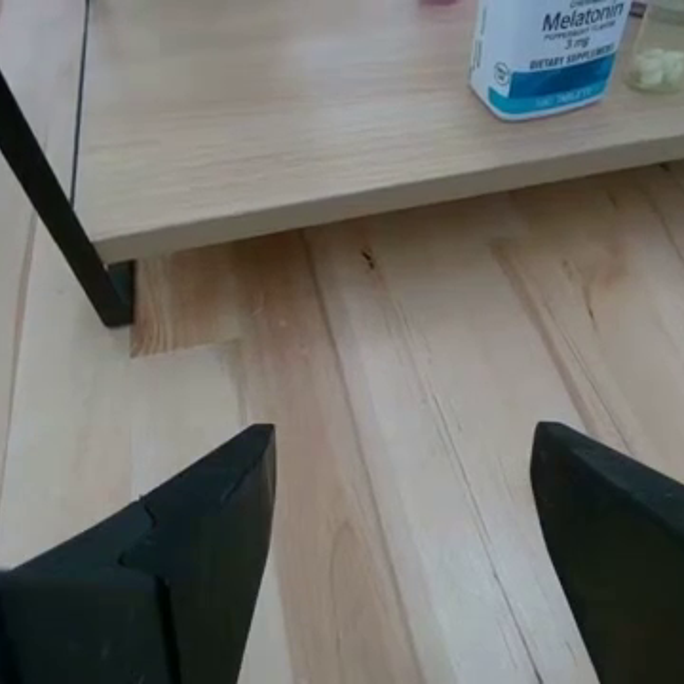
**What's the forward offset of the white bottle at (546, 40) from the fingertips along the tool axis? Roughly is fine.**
6 inches

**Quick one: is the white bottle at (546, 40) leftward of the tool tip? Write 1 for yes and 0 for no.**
0

